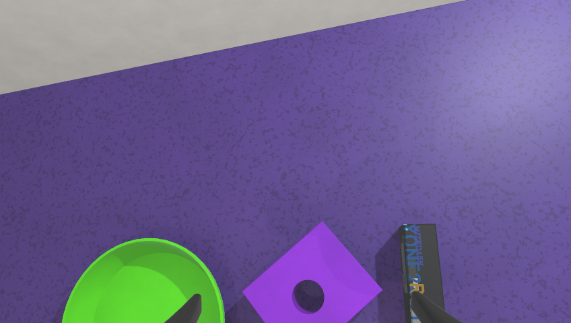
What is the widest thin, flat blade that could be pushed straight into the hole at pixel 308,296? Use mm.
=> 22
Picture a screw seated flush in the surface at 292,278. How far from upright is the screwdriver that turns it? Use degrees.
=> 0
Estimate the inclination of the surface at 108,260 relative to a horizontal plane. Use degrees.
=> 74
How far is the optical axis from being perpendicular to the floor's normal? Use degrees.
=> 72
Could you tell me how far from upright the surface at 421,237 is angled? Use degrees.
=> 90
